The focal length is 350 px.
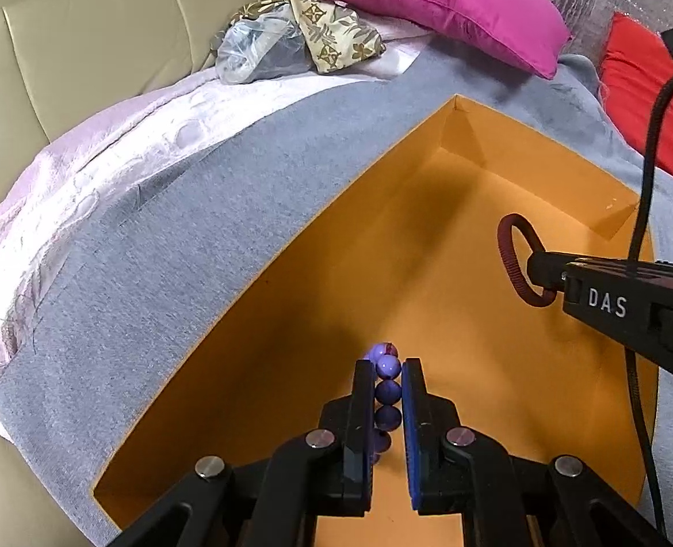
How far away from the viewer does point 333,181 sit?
27.8cm

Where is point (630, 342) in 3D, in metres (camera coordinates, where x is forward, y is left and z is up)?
(0.062, -0.070, -0.017)

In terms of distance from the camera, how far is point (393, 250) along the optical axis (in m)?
0.232

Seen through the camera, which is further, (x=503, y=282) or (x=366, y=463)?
(x=503, y=282)

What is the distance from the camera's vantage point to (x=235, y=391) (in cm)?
16.6

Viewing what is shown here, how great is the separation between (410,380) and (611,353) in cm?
18.2

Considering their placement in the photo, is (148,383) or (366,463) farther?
(148,383)

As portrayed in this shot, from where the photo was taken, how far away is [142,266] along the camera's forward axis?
0.719 feet

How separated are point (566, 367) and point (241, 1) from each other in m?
0.665

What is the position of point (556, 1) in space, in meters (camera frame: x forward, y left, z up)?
(0.571, -0.532, 0.714)

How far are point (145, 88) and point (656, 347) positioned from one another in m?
0.534

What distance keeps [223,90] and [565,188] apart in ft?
1.332

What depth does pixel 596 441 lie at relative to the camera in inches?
5.78

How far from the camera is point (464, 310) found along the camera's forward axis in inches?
8.13

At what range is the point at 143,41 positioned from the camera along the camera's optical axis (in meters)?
0.347

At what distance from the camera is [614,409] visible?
0.145 m

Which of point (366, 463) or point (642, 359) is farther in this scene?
point (642, 359)

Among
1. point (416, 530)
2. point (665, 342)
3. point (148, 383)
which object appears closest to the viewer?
point (665, 342)

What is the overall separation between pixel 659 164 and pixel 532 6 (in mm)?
474

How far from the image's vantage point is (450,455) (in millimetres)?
66

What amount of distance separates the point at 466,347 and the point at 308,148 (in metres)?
0.214

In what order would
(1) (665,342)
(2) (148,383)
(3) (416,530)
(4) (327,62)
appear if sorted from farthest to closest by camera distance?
(4) (327,62)
(2) (148,383)
(3) (416,530)
(1) (665,342)

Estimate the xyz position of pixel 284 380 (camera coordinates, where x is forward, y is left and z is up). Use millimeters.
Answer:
(175, 27, -54)
